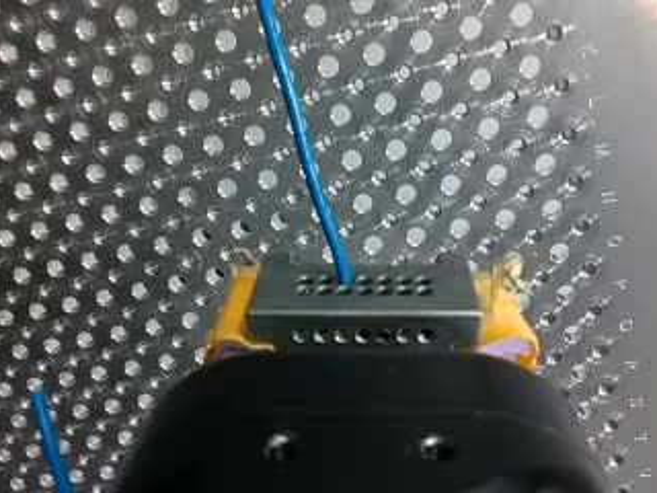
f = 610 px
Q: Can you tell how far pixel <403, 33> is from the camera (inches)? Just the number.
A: 9.8
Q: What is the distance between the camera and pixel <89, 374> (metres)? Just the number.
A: 0.331
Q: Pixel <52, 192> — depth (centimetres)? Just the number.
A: 30.1
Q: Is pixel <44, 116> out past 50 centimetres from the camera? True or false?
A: False
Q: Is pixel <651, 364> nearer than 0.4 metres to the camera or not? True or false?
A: True
